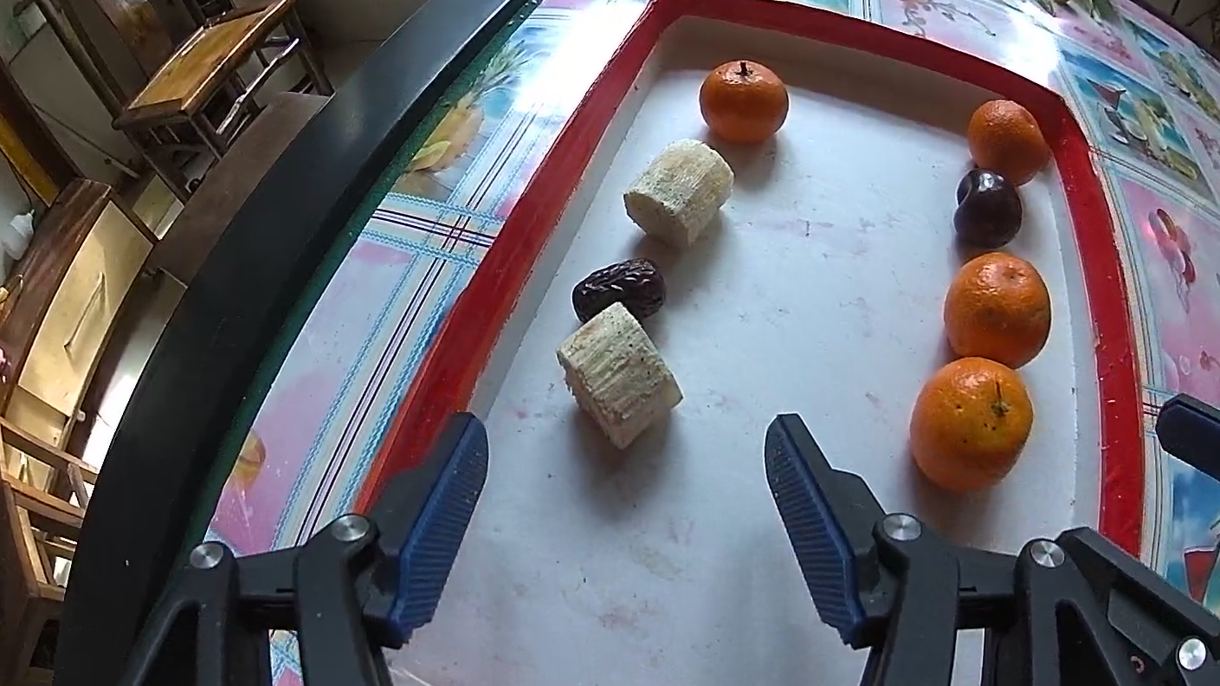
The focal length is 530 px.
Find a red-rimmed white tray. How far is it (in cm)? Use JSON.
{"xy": [624, 649], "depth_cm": 11.4}
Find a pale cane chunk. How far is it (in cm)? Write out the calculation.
Pixel: (620, 378)
Opposite edges: (580, 328), (655, 421)
Apparent size = sqrt((655 - 580)**2 + (421 - 328)**2) = 119 px
True size ~ 3.0 cm
Distance from the camera = focal length * true size / apparent size = 530 * 3.0 / 119 = 13.4 cm
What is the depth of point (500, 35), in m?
0.266
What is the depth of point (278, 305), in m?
0.174
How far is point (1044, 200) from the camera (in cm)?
18.4
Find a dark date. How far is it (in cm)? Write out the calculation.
Pixel: (634, 285)
Opposite edges: (572, 300), (664, 285)
Apparent size = sqrt((664 - 572)**2 + (300 - 285)**2) = 93 px
True size ~ 2.7 cm
Distance from the camera = focal length * true size / apparent size = 530 * 2.7 / 93 = 15.4 cm
